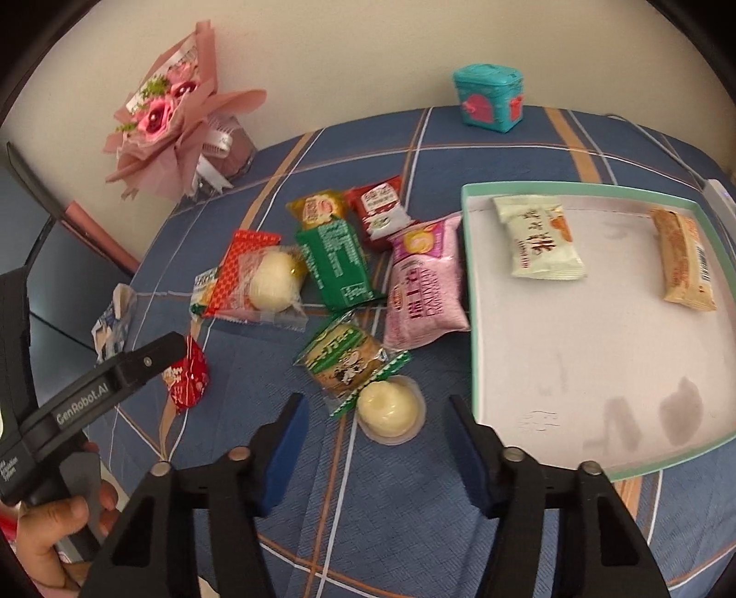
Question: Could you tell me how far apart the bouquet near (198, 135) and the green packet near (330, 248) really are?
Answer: 33.1 centimeters

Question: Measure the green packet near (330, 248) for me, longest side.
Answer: 6.8 centimeters

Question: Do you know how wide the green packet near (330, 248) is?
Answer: 4.3 centimeters

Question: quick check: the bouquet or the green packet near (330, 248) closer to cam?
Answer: the green packet

